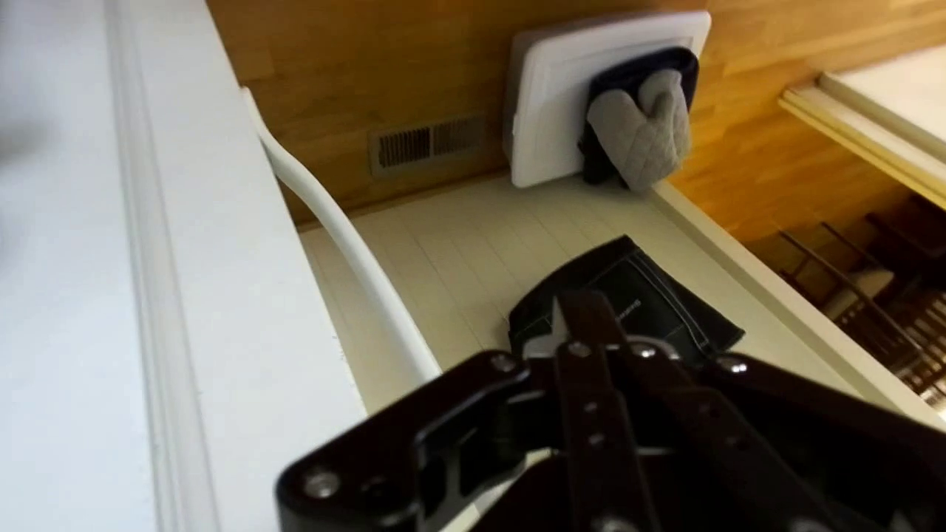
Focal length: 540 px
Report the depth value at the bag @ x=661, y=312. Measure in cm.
108.0 cm

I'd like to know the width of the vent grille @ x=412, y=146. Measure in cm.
9.5 cm

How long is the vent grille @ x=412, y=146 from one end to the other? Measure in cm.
29.5 cm

